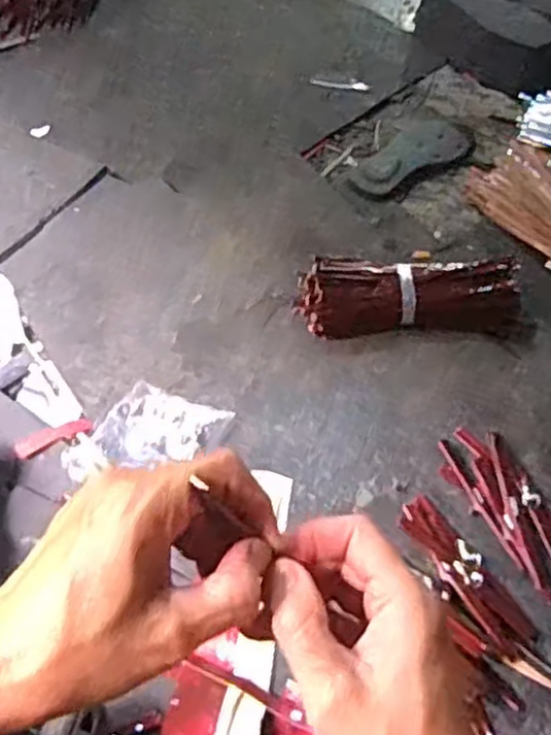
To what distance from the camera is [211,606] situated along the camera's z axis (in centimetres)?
30.8

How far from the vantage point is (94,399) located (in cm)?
83.0

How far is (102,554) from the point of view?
11.56 inches

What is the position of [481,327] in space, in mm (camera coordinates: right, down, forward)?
(238, -47, 854)

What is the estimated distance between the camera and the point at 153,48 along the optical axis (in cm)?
125.6

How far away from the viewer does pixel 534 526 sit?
728 mm

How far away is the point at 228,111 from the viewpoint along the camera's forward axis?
1.121 m

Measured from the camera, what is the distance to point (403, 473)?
30.02 inches

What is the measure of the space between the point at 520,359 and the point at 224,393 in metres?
0.341

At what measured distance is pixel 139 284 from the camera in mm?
919

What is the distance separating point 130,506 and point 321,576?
11.0cm

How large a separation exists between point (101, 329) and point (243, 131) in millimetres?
401

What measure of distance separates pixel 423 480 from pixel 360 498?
0.216 ft

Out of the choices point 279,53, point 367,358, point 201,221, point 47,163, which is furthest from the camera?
point 279,53

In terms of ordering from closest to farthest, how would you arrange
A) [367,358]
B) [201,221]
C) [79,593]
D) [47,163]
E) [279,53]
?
[79,593], [367,358], [201,221], [47,163], [279,53]

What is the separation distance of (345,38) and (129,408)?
0.844 meters

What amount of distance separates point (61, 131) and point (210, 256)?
0.375 m

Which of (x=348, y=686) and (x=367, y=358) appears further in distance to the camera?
(x=367, y=358)

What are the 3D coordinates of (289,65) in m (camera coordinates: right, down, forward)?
(0.024, -0.514, 1.224)

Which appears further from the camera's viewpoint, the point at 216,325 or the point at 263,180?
the point at 263,180

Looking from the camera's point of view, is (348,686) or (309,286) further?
(309,286)

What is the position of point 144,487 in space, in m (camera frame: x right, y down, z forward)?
(-0.053, 0.048, 0.308)

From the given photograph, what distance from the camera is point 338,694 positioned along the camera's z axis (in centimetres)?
30.5
